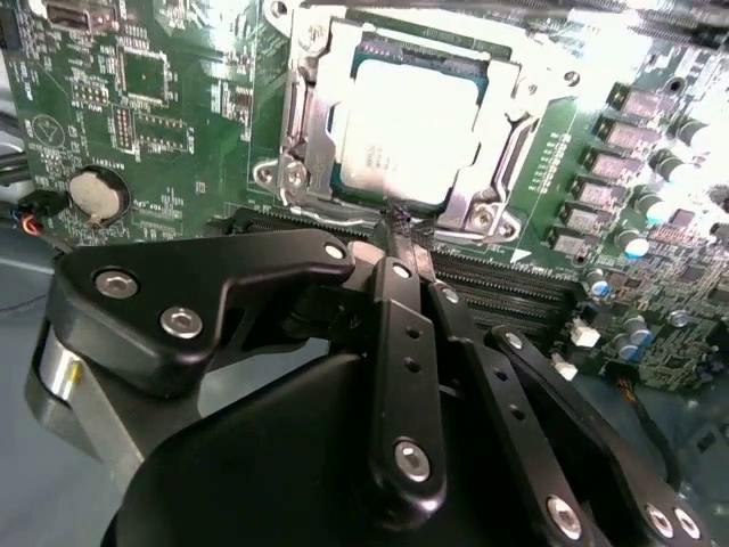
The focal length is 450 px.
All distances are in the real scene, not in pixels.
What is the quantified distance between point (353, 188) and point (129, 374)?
0.109 meters

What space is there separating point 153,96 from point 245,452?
0.143 m

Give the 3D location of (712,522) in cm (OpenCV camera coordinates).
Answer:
(12.1, 8.7, 15.5)

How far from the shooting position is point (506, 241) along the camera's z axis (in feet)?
0.571

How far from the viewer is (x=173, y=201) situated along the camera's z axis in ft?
0.594

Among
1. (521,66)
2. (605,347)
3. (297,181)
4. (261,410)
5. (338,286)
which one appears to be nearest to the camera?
(261,410)

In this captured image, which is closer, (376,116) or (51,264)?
(376,116)

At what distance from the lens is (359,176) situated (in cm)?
15.9

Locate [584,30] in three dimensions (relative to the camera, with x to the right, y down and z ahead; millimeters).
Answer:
(66, -72, 133)

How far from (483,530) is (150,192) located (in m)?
0.168

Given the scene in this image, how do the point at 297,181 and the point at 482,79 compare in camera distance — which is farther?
the point at 297,181

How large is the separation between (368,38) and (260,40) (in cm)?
3.6

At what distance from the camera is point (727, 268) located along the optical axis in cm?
17.1

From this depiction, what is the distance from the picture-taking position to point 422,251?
0.143 m

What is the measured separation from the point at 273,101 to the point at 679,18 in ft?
0.410

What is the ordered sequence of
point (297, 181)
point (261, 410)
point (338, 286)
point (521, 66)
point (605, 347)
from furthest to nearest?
point (605, 347) > point (297, 181) > point (521, 66) > point (338, 286) > point (261, 410)

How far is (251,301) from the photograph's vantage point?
0.092 metres

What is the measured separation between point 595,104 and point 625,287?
7.7 centimetres

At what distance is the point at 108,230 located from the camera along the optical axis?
0.193 metres

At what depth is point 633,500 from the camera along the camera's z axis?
7.7 cm

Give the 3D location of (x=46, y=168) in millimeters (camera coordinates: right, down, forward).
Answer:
(-127, -41, 179)

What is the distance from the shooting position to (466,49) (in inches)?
5.36
